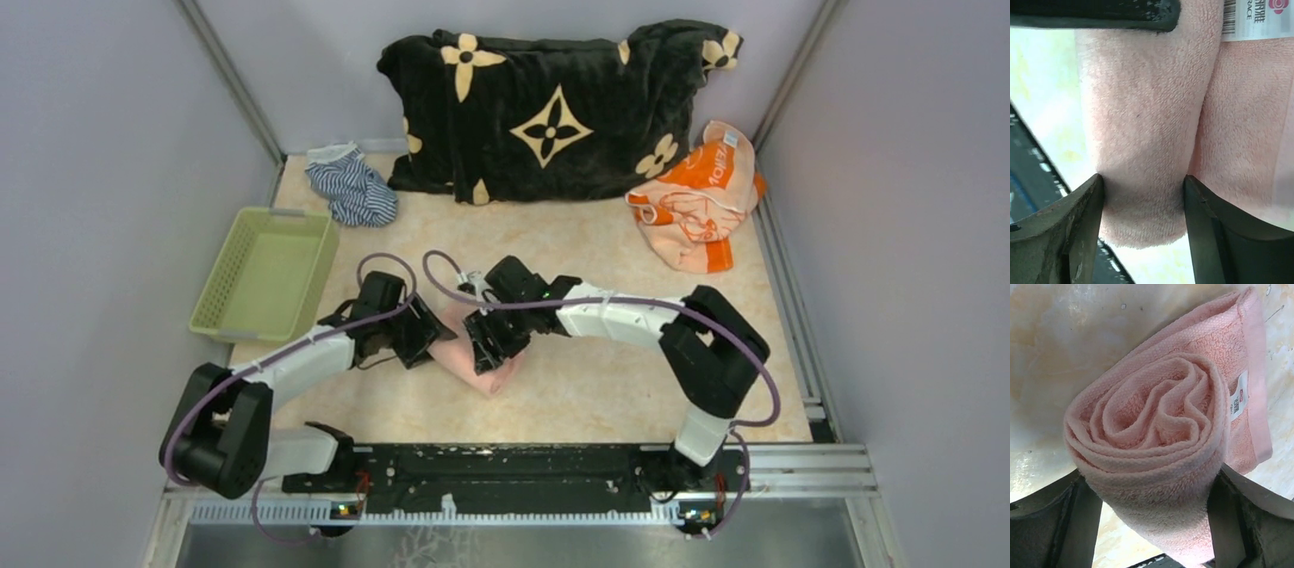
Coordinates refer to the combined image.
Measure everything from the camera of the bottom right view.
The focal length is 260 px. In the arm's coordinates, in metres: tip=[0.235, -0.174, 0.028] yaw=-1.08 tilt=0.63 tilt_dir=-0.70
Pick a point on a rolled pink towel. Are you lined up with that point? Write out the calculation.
Rolled pink towel: at (1158, 426)
Spot straight below the gripper: (1153, 459)
Error right in the picture: about -0.009 m
Error up in the picture: about 0.040 m
Picture right, in the arm's axes = (cos(yaw), sin(yaw)) = (cos(-1.08), sin(-1.08)) = (0.471, -0.882)
Picture up, in the arm's axes = (-sin(yaw), cos(yaw)) = (0.882, 0.471)
Move = error right * picture right + error up * picture up = -0.009 * (0.471, -0.882) + 0.040 * (0.882, 0.471) = (0.031, 0.027) m
Goal = tip + move = (0.235, -0.174) + (0.031, 0.027) = (0.266, -0.147) m
Distance to move = sqrt(0.031^2 + 0.027^2) = 0.041 m
Lined up (within 0.02 m)? 0.041 >= 0.02, so no
